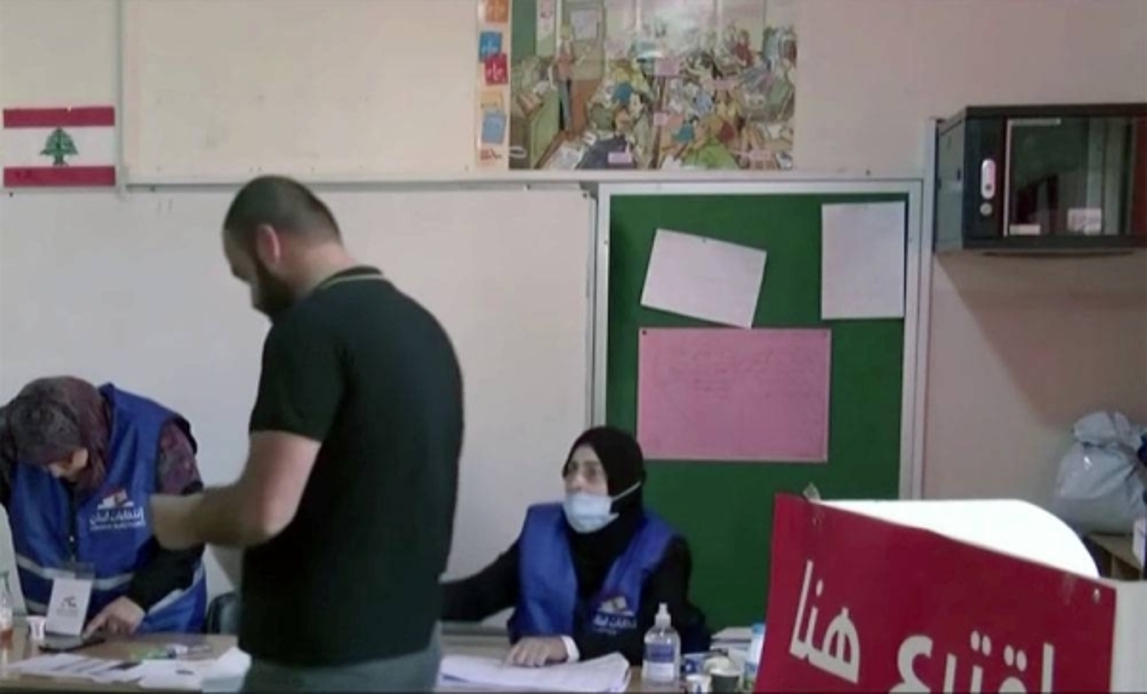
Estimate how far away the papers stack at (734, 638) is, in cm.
261.5
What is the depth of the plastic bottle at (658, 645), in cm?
235.5
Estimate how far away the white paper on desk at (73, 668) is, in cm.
236.9
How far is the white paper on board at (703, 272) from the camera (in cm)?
323.0
